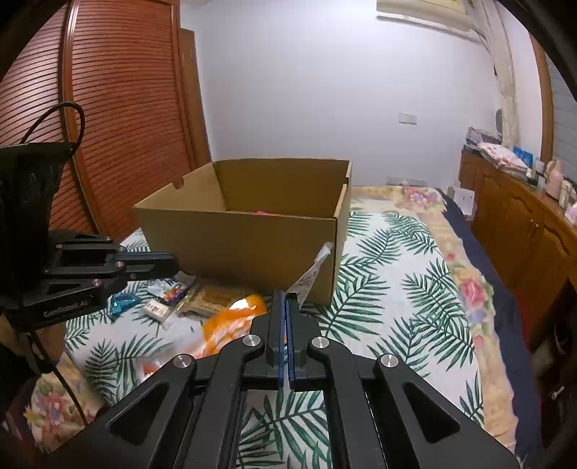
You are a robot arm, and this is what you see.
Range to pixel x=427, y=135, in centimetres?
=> 152.5 cm or so.
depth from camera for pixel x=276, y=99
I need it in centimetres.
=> About 173.7 cm.
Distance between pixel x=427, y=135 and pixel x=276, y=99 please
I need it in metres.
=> Approximately 1.421 m.
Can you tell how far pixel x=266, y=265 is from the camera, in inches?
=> 10.0 in from the camera.
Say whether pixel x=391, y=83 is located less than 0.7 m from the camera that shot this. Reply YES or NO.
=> NO
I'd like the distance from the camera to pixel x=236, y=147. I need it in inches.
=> The depth is 83.4 in.
